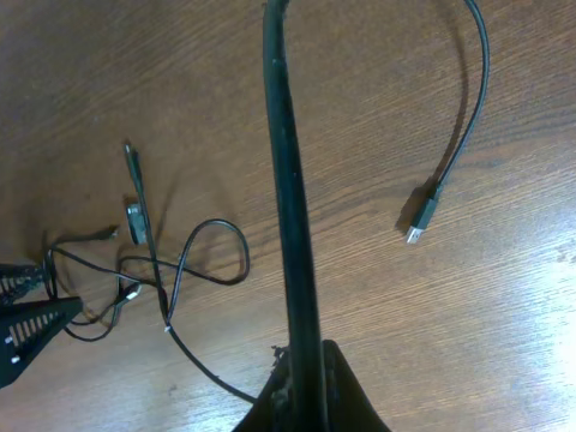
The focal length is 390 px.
- How far away from the viewer does the surface at (513,325) sit?
- about 0.294 metres
- The surface at (297,335) — depth?
- about 0.070 metres
- How far into the scene is the surface at (459,39), counting from the camera?
- about 0.262 metres
- The surface at (324,66) is how far from the camera?
- about 0.293 metres
- Next, the distance between the surface at (513,325) and the surface at (297,335).
- about 0.293 metres
